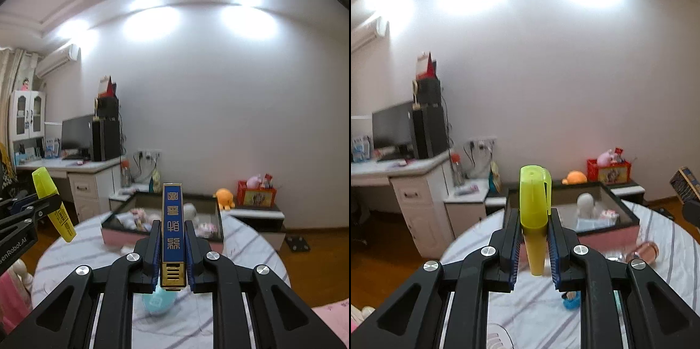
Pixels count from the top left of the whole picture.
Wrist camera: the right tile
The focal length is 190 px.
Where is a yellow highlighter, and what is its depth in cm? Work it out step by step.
Location: (534, 208)
Edges: (520, 220), (548, 220)
Size in the image = 548 - 520 = 28 px
Actual size ~ 1.6 cm
Depth = focal length * actual size / size in the image = 190 * 1.6 / 28 = 10.9 cm
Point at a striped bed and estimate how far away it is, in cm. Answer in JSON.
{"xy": [523, 325], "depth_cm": 19.1}
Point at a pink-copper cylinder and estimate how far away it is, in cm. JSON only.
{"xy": [647, 250], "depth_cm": 26.0}
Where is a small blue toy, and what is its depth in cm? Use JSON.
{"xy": [571, 299], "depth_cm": 21.6}
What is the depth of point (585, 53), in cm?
131.3
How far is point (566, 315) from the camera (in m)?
0.204
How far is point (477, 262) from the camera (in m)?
0.070
